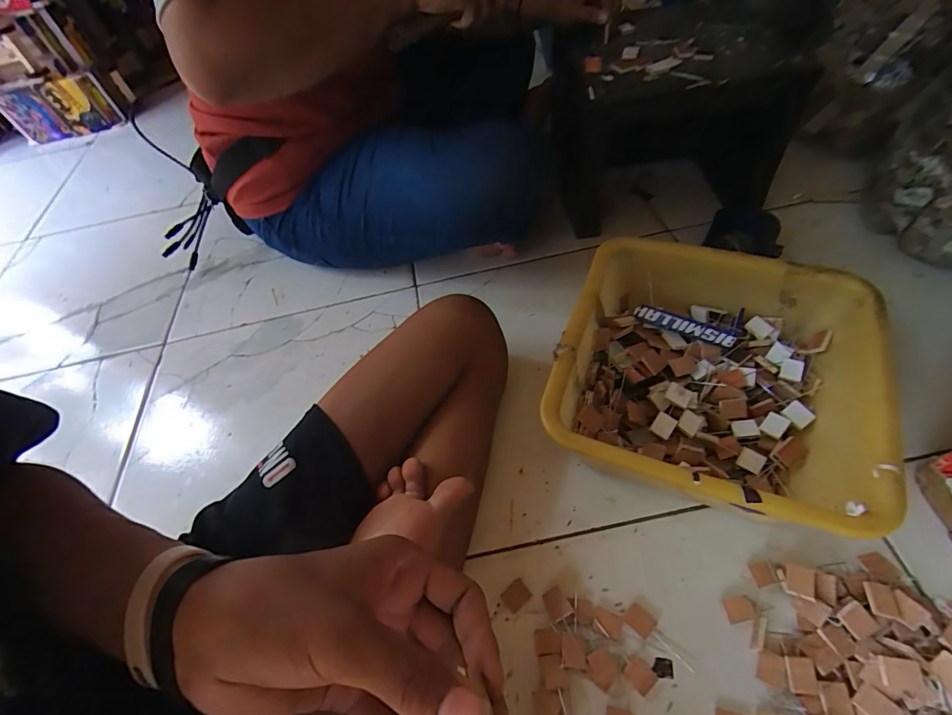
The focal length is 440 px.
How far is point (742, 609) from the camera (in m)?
0.38
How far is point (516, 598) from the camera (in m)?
0.41
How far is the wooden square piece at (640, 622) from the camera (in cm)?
39.4
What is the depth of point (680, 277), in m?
0.38
